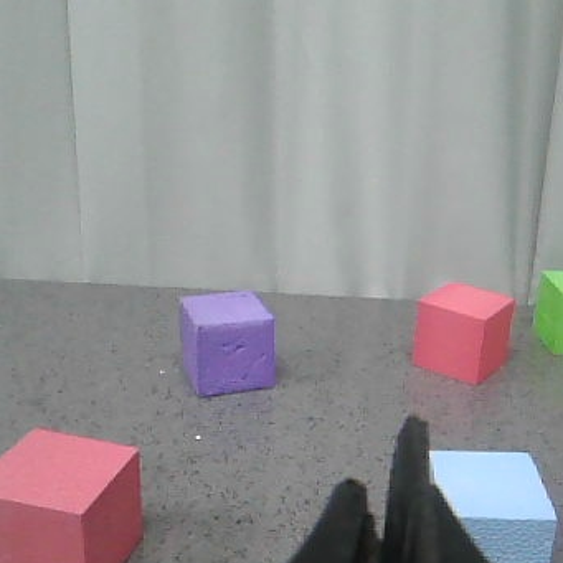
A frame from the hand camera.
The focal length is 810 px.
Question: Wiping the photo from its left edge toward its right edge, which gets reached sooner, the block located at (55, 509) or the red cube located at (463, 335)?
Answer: The block

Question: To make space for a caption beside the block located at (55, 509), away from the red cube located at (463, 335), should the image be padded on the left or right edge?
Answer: Left

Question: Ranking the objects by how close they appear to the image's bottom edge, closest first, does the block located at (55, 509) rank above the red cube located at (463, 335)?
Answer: Yes

